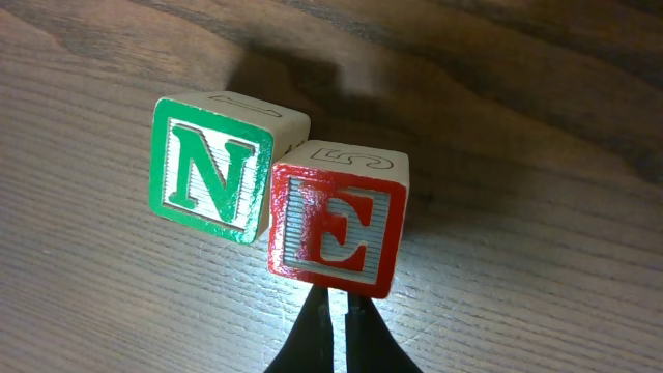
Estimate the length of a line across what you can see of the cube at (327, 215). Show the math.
Real size ~ 2.9 cm
Opposite edges: (271, 207), (402, 227)
Size in the image = sqrt((402 - 271)**2 + (227 - 207)**2) = 133 px
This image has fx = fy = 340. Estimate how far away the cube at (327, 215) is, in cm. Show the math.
Depth = focal length * real size / size in the image = 340 * 2.9 / 133 = 7.4 cm
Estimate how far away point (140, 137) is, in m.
0.11
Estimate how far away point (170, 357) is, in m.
0.14
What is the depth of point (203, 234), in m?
0.12
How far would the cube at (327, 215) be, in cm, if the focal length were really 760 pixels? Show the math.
Depth = focal length * real size / size in the image = 760 * 2.9 / 133 = 16.6 cm
